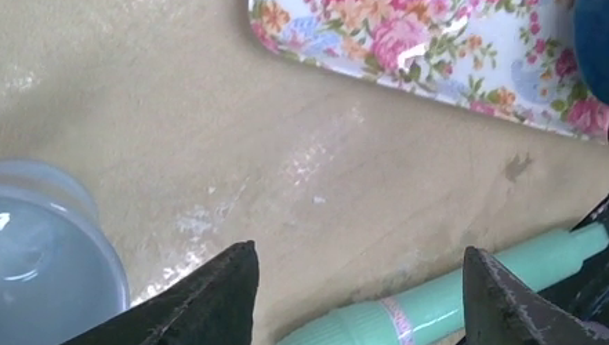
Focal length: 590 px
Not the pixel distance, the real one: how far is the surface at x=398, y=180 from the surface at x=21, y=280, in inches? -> 7.6 inches
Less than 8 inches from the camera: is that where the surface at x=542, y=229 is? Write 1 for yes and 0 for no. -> 0
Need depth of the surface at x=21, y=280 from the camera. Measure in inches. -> 10.8 inches
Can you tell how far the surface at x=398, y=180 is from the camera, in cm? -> 34.5 centimetres
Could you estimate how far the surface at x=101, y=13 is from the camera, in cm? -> 28.0 centimetres
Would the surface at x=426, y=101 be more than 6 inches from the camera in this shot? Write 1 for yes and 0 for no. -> 1
